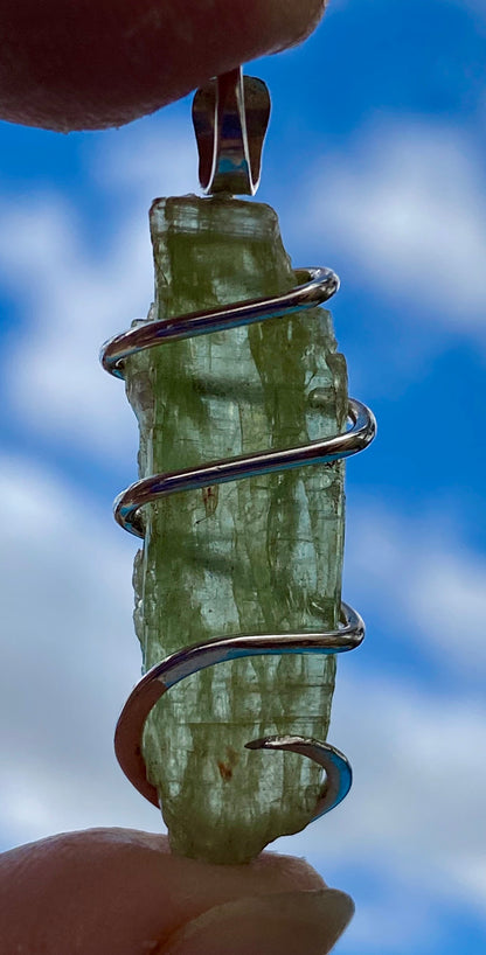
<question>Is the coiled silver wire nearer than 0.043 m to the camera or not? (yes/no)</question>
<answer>No</answer>
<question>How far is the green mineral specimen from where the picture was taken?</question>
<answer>0.104 m</answer>
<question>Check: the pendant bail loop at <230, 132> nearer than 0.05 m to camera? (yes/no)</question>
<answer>No</answer>
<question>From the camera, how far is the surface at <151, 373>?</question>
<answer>0.105 m</answer>
